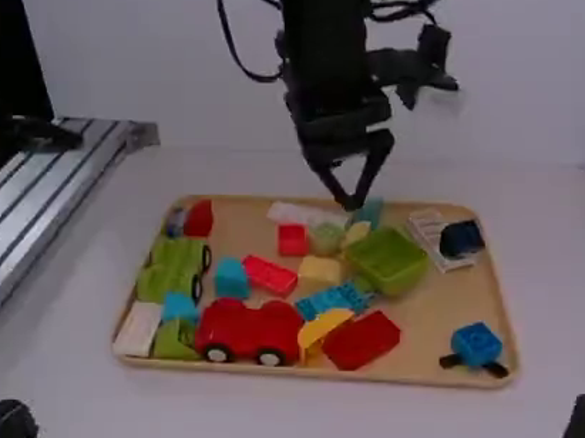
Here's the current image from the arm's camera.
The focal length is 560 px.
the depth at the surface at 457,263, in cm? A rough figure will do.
Approximately 60 cm.
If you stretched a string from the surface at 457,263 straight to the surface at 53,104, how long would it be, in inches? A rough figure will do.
Approximately 24 in.
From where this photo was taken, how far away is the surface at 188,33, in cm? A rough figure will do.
Approximately 74 cm.
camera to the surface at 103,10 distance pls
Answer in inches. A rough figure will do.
Approximately 29 in.
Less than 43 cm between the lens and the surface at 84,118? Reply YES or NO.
NO.
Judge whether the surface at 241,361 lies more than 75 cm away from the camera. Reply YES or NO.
NO.
